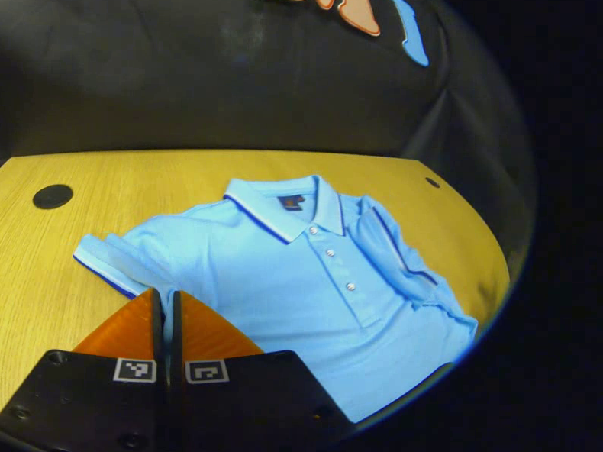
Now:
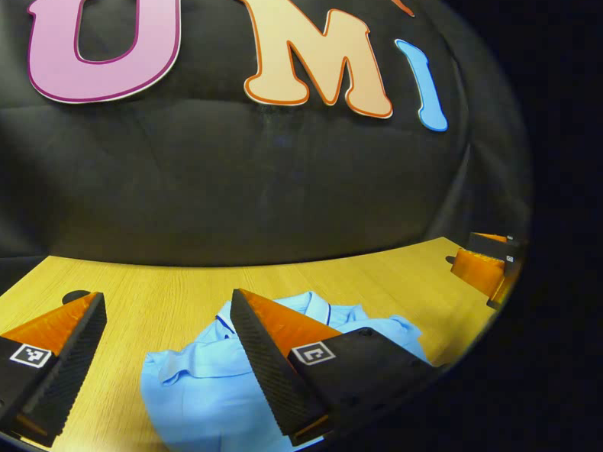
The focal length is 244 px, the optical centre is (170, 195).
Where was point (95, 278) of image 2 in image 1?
[69, 170]
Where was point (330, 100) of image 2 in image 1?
[325, 5]
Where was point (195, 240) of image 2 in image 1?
[184, 118]
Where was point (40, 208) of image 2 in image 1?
[2, 98]
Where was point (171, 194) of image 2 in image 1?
[160, 65]
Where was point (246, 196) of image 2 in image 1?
[240, 73]
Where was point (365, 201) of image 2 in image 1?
[352, 103]
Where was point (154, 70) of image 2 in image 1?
out of view
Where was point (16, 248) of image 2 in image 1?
out of view
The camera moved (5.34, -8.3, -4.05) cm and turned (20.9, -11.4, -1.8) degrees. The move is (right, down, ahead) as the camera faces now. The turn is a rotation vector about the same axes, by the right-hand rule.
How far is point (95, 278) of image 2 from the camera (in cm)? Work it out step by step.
Same point in image 1: (69, 170)
Lens distortion: too large to triangulate
Estimated depth ≈ 39.0 cm
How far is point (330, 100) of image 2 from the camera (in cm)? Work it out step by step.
Same point in image 1: (325, 5)
Lens distortion: too large to triangulate
Estimated depth ≈ 31.2 cm
